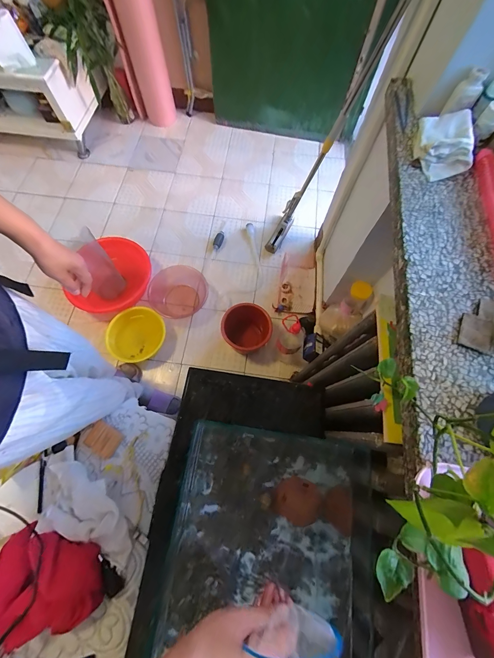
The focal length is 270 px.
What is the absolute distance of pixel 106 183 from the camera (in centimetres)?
151.3

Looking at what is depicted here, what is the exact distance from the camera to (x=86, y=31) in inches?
50.06

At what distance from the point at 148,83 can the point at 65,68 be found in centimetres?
39.3

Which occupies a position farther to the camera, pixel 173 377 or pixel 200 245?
pixel 200 245

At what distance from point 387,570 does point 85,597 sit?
0.583m

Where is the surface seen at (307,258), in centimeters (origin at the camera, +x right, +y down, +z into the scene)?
(31.3, -36.5, 141.4)

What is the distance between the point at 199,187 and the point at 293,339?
1028mm

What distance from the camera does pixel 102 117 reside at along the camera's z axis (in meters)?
1.650

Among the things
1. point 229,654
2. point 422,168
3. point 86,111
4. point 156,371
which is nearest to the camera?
point 229,654

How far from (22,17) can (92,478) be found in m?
1.981

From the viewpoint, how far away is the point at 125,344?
1.258 m

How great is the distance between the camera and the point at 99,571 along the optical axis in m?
0.563

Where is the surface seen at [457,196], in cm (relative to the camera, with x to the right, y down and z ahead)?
(39.4, -24.7, 51.3)

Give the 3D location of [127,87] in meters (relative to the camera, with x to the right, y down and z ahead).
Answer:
(-0.651, -1.320, 1.498)

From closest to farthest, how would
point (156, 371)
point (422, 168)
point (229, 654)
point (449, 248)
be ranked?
point (229, 654)
point (449, 248)
point (422, 168)
point (156, 371)

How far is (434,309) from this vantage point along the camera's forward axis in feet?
1.417

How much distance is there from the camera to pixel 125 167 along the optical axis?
1602mm

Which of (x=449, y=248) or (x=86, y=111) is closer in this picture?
(x=449, y=248)

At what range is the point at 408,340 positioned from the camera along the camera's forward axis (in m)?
0.423

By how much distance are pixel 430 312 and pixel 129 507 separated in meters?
0.725

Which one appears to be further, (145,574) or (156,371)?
(156,371)

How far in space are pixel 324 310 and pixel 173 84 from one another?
1.535 meters

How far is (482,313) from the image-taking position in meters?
0.419
